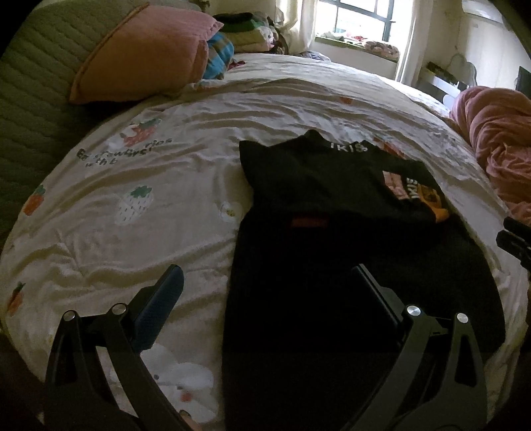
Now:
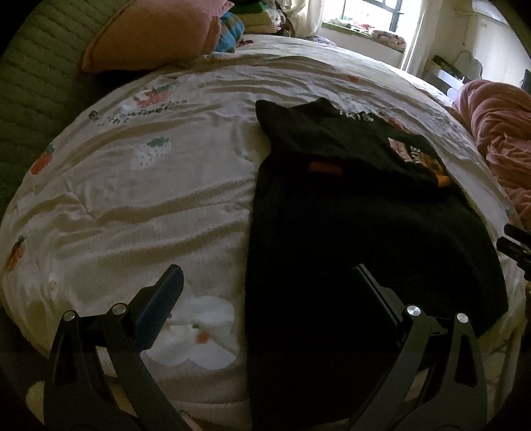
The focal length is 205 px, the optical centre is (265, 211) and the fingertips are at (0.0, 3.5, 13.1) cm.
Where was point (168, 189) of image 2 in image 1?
[149, 251]
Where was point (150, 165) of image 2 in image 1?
[133, 221]
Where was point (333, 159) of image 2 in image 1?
[316, 213]
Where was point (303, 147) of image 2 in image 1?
[285, 201]
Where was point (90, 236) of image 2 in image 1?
[82, 295]
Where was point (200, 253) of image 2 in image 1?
[180, 323]
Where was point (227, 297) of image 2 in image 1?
[207, 364]
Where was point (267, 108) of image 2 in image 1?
[250, 153]
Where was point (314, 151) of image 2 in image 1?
[297, 204]
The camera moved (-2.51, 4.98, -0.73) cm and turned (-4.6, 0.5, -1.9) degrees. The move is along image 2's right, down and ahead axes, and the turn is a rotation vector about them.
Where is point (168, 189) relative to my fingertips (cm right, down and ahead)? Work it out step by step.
Same point in image 1: (149, 251)
Lens distortion: too large to triangulate
Depth: about 21.5 cm
Right of the camera: about -11.1 cm
Down from the camera: about -2.6 cm
From the fingertips = (right, down, depth) - fingertips = (-11.1, -2.6, 21.5) - (0.0, 3.5, 13.1) = (-11.1, -6.1, 8.4) cm
Would the fingertips close on that exact spot? no
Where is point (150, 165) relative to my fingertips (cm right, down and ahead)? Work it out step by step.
Same point in image 1: (133, 221)
Lens distortion: too large to triangulate
Depth: about 23.8 cm
Right of the camera: about -15.3 cm
Down from the camera: about -6.1 cm
From the fingertips = (right, down, depth) - fingertips = (-15.3, -6.1, 23.8) - (0.0, 3.5, 13.1) = (-15.3, -9.6, 10.7) cm
Would the fingertips close on that exact spot? no
